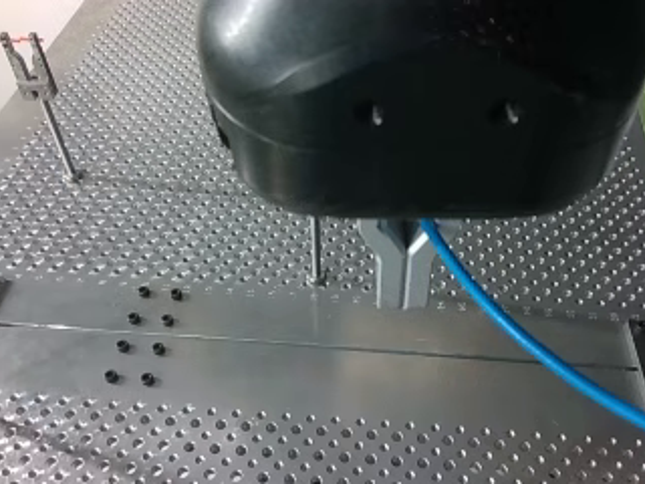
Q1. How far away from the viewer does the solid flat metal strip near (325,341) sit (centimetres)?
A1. About 54.4cm.

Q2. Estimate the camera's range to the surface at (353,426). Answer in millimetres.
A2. Its depth is about 489mm.

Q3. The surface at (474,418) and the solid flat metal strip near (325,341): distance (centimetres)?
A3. Estimated: 14.3cm.

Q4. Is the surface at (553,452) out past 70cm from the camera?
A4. No.

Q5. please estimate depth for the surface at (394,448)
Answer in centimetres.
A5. Maybe 47.5cm.

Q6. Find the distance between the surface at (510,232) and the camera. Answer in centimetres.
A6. It's about 63.2cm away.

